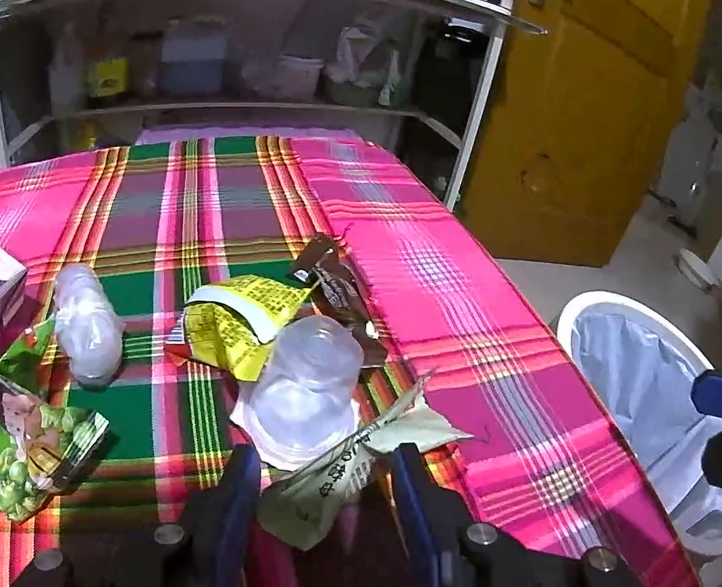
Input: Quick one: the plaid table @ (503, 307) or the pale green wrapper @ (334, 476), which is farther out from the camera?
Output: the plaid table
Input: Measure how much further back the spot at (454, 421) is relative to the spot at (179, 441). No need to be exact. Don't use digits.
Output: thirty-one millimetres
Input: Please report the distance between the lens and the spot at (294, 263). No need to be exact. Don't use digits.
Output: two hundred six millimetres
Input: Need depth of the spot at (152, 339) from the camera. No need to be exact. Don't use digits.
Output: one hundred sixty-five millimetres
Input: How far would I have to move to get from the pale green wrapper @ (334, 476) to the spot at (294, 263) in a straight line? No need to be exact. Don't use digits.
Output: one hundred eighteen millimetres
